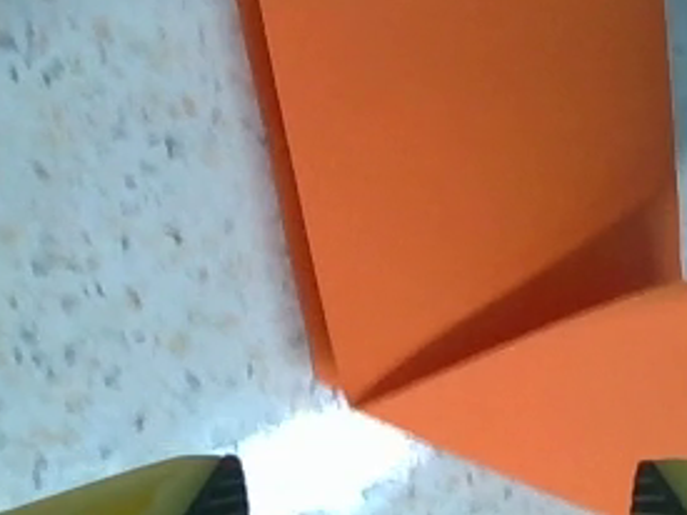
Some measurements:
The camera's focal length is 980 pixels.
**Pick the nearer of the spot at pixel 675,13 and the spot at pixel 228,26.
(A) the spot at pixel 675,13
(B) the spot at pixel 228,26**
(B)

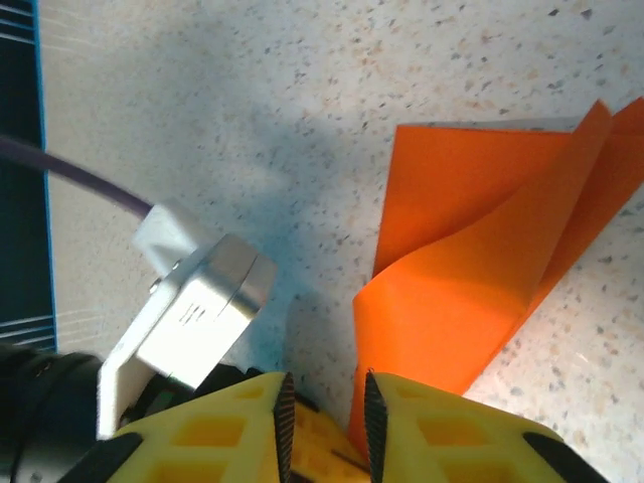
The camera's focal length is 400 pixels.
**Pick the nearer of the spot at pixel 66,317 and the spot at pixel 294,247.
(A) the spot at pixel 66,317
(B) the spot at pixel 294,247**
(B)

